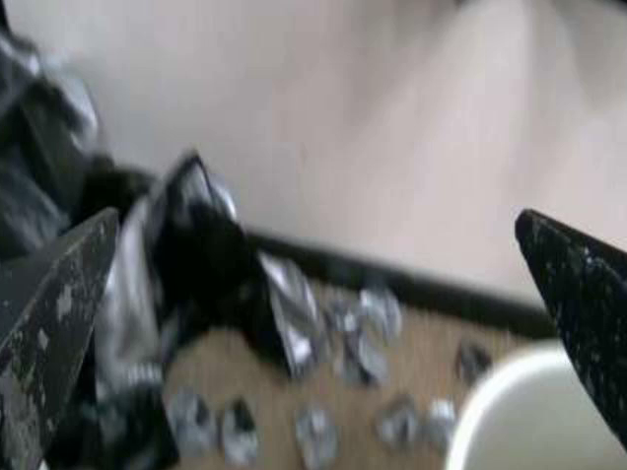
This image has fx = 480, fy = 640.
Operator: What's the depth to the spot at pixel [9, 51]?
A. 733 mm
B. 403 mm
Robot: B. 403 mm
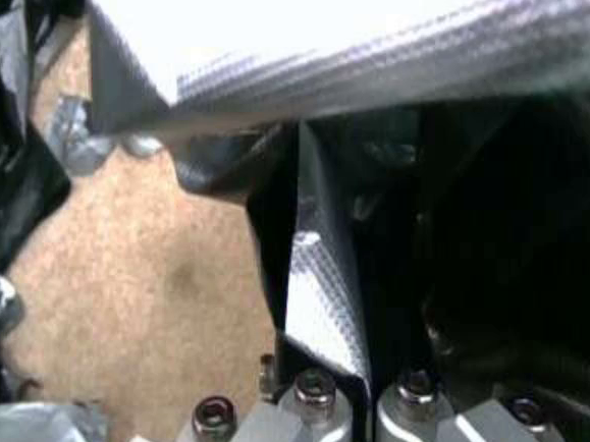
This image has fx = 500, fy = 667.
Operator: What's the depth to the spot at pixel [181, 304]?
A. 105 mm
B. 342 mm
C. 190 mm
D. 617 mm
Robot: B. 342 mm
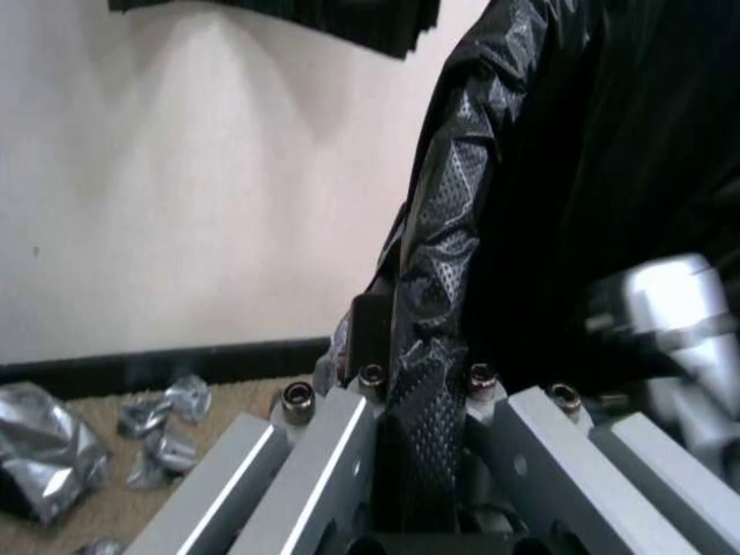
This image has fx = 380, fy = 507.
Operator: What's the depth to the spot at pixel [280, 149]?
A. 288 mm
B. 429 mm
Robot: B. 429 mm
